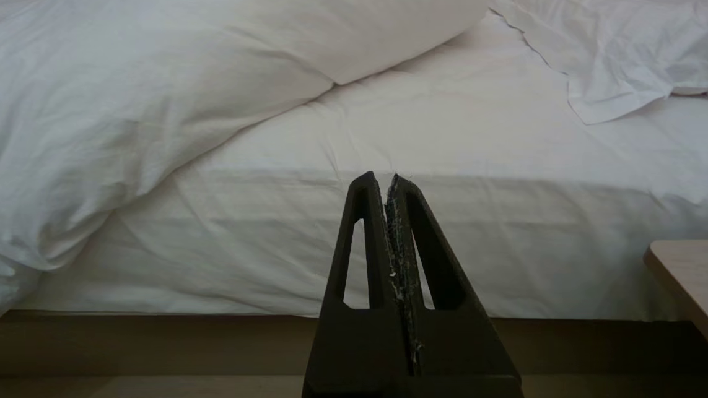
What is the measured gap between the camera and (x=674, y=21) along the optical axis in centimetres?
50.0

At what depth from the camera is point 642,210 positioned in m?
0.46

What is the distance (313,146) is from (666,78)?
45.3cm

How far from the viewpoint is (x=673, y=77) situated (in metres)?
0.50

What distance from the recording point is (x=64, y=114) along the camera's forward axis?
0.41 metres

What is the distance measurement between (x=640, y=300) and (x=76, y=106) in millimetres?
734

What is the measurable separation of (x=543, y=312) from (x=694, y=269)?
18.8cm

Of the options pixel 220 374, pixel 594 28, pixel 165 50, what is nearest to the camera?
pixel 165 50

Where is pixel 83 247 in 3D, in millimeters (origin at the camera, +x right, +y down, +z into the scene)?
(-327, 58, 479)

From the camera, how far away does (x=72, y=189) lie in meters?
0.42

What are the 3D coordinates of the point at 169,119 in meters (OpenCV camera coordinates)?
(-0.197, -0.085, 0.427)

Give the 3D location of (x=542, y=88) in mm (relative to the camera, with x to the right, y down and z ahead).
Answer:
(274, -161, 577)

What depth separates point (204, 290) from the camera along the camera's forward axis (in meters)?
0.55

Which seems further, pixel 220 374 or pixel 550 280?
pixel 220 374

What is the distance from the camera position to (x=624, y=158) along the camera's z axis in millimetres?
459

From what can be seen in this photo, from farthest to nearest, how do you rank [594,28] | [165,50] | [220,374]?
1. [220,374]
2. [594,28]
3. [165,50]

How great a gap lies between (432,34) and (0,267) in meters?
0.64

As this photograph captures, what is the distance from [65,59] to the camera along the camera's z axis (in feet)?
1.36

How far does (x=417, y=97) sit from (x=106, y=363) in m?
0.77

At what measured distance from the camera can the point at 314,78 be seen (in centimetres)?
52.2

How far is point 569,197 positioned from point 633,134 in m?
0.12
